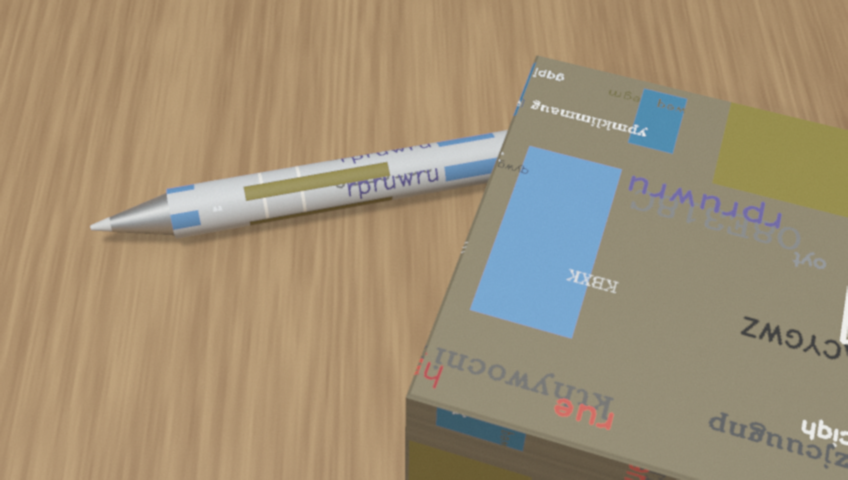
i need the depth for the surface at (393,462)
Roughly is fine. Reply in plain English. The surface at (393,462) has a depth from the camera of 29cm.
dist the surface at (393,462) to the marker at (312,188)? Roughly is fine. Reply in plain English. From the surface at (393,462) to the marker at (312,188) it is 8cm.
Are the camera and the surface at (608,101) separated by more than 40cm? nope
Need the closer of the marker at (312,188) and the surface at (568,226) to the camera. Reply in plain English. Between the marker at (312,188) and the surface at (568,226), the one closer to the camera is the surface at (568,226).
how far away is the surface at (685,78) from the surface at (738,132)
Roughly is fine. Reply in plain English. The distance of the surface at (738,132) from the surface at (685,78) is about 10cm.
